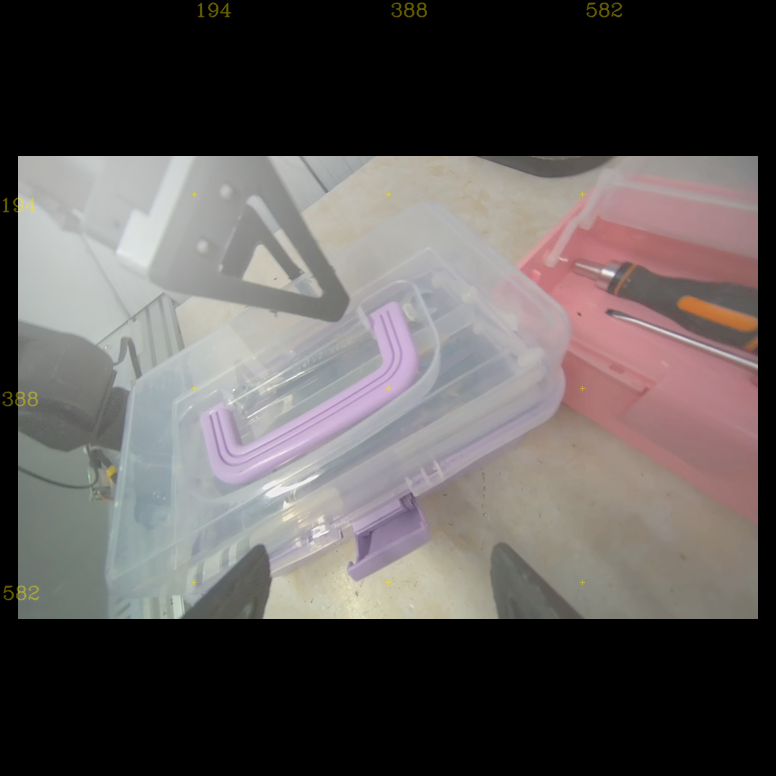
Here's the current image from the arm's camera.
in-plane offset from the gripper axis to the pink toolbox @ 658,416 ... right by 14.5cm, up by 1.7cm
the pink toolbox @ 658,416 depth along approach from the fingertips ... 5.7cm
